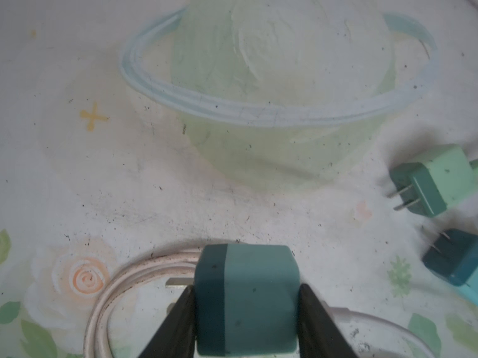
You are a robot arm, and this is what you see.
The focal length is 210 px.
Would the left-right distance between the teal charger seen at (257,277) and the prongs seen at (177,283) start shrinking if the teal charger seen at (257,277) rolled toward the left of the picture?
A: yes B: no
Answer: A
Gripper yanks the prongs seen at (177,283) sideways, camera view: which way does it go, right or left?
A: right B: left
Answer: A
